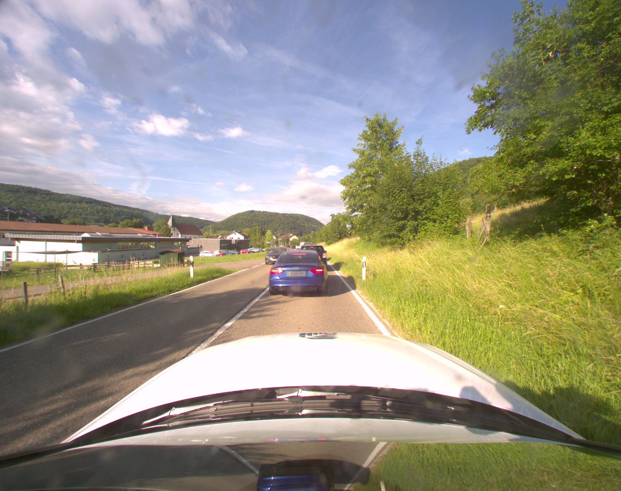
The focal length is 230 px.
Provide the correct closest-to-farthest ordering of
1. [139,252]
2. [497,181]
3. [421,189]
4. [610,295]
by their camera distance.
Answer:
[610,295], [497,181], [421,189], [139,252]

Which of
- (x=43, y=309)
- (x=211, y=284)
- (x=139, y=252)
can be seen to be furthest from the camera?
(x=139, y=252)

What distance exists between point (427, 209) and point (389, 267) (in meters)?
7.53

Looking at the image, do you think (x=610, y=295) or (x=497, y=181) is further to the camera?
(x=497, y=181)

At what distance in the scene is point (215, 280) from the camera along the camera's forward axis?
1028cm

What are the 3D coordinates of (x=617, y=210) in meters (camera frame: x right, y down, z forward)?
(7.92, -0.86, 6.09)

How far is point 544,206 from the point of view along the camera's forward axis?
709 centimetres

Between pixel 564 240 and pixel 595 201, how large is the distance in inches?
45.3

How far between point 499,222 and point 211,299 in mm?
16076

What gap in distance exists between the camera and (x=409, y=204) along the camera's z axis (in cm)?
1554

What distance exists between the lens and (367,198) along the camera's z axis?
923 inches

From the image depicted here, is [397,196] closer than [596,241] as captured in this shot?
No

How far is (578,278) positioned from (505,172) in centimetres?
321

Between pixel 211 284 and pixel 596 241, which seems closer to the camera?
pixel 596 241

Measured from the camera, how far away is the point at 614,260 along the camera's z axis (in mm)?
4368

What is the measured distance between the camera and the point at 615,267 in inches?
156

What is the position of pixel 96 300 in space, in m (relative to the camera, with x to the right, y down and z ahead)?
(-5.53, 1.39, 5.88)

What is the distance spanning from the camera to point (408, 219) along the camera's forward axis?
17.3 meters

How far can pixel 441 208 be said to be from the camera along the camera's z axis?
15971 mm

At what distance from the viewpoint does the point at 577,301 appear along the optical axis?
385 centimetres

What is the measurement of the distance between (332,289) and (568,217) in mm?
7083

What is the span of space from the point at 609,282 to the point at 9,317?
10539mm

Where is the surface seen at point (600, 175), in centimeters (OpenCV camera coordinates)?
(682, -162, 555)
